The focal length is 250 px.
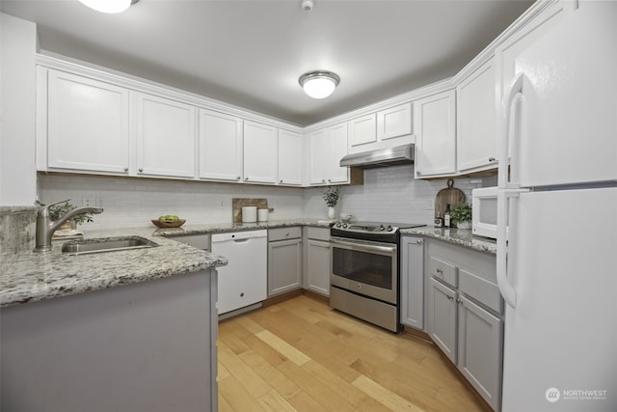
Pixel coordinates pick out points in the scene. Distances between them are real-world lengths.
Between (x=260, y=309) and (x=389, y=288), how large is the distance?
4.83ft

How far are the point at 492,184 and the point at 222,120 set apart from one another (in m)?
2.82

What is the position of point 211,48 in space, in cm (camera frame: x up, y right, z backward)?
(135, -83, -217)

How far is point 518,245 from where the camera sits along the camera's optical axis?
868 millimetres

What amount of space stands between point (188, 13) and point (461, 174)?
2475mm

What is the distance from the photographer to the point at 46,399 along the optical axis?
760mm

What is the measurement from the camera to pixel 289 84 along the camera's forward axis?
281 cm

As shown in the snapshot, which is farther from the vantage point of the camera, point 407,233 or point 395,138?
point 395,138

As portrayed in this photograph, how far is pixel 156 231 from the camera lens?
2373 mm

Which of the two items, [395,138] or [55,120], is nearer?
[55,120]

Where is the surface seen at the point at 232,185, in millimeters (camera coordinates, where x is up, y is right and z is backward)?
(268, -1003, -3355)

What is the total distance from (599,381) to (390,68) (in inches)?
101

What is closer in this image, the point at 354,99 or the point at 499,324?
the point at 499,324

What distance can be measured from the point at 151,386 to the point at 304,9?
2209mm

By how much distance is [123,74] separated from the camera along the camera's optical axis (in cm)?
243

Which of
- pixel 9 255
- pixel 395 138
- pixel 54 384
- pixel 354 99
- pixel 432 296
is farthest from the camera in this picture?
pixel 354 99

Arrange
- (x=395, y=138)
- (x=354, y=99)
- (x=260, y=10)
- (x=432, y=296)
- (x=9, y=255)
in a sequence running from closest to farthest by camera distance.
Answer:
(x=9, y=255) < (x=260, y=10) < (x=432, y=296) < (x=395, y=138) < (x=354, y=99)

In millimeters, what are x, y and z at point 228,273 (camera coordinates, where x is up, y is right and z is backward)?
(-693, -817, -2600)

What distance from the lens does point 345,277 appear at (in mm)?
2723

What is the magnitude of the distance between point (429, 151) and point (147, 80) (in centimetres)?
295

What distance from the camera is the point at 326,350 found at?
2.07 meters

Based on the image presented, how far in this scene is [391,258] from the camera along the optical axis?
7.70 feet

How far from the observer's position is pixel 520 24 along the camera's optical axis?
153 cm
